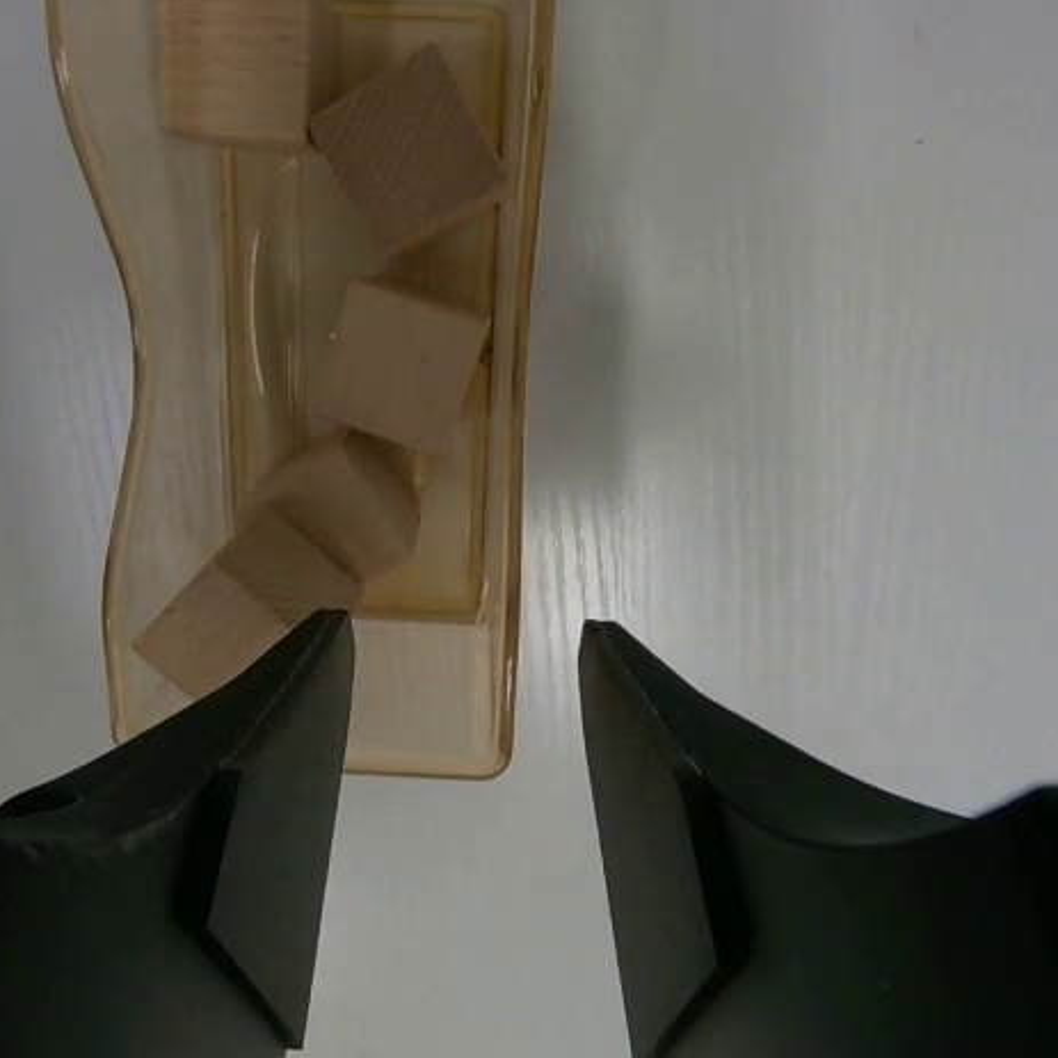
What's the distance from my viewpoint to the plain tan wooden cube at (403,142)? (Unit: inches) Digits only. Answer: 6.5
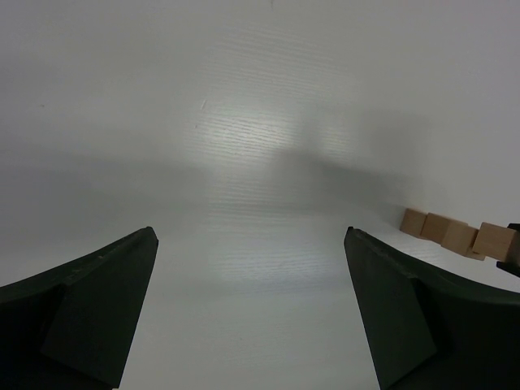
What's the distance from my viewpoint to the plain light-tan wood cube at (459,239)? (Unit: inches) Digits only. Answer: 12.6
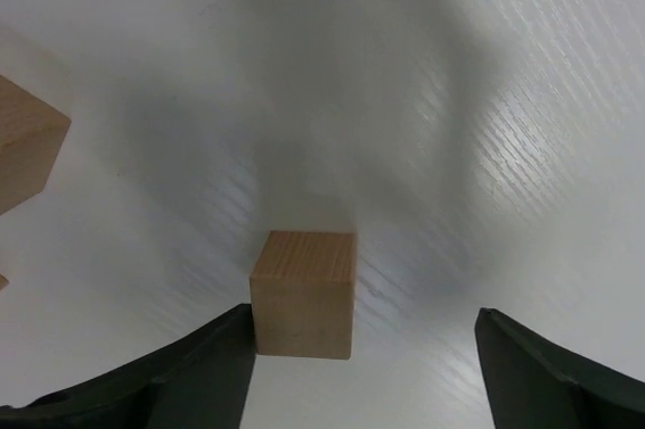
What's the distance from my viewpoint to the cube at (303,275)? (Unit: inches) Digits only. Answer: 5.0
